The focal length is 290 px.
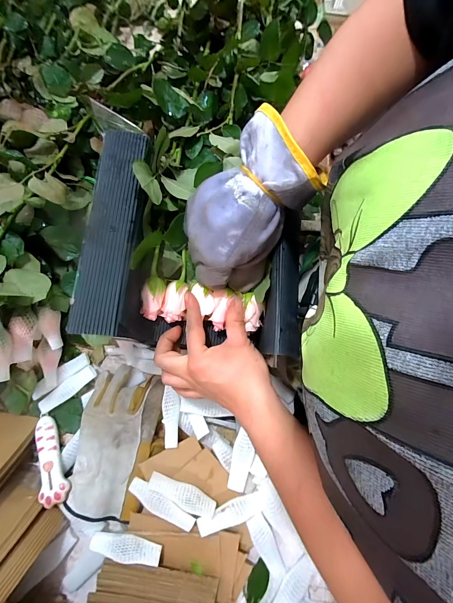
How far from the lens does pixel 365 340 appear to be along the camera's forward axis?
0.137 meters

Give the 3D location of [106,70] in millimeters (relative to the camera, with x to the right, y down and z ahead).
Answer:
(-209, -402, 487)

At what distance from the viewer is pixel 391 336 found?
0.127 meters

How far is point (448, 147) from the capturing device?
0.403ft

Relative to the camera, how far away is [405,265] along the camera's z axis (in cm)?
13.5

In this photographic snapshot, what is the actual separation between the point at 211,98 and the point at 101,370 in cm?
41.5

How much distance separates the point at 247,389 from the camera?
0.880 feet

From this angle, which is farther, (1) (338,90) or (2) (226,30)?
(2) (226,30)

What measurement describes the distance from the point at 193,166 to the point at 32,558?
0.500m

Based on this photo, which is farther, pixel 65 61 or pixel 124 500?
pixel 65 61

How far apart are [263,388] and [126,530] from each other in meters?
0.287

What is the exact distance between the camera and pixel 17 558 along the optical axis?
1.071 ft

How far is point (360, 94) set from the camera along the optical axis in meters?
0.224

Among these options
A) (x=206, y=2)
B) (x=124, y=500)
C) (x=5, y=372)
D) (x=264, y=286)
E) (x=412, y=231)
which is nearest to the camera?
(x=412, y=231)

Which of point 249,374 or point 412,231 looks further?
point 249,374

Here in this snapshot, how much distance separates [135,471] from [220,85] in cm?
56.4

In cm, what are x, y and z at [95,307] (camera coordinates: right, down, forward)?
(-11.8, 0.5, 26.0)

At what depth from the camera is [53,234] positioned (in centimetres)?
35.8

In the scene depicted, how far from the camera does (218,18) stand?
447mm

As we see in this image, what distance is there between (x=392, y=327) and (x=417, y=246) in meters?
0.038

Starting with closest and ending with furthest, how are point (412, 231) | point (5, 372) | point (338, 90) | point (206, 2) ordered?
point (412, 231), point (338, 90), point (5, 372), point (206, 2)

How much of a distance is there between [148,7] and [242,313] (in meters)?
0.701

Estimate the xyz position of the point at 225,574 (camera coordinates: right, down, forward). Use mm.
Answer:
(-2, 341, 376)
